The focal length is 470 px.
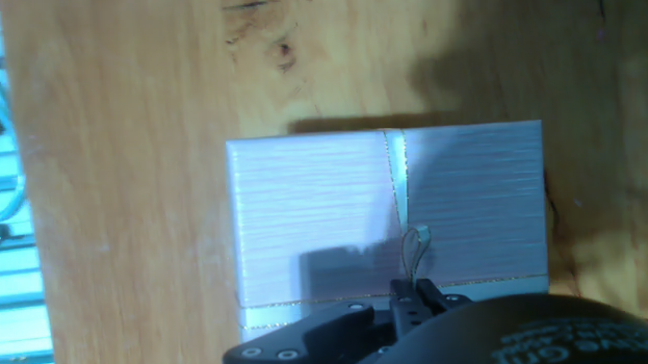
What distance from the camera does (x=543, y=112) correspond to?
13.41 inches

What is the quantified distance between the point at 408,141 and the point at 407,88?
175mm

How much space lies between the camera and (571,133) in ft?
1.116

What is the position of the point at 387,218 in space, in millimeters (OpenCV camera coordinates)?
(24, 14, 179)

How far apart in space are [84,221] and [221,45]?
0.547 feet

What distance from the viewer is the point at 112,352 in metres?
0.360

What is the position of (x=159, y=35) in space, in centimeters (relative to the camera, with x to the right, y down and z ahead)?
(-12.1, -10.7, 35.0)

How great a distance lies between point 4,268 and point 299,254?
11.85 inches

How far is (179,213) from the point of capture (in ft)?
1.166

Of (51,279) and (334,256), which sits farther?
(51,279)

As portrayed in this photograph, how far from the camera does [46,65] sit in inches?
13.93

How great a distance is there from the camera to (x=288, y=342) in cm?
11.3

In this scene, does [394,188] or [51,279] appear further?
[51,279]

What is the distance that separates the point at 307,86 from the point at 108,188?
0.167m

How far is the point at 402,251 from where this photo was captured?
7.06 inches

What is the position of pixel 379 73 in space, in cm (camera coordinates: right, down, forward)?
(4.0, -8.0, 34.5)

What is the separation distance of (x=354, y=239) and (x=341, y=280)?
0.016 metres

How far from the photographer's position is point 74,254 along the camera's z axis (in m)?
0.359

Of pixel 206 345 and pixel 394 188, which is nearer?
pixel 394 188

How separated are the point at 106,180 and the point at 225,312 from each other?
133 mm

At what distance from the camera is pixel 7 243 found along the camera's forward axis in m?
0.362
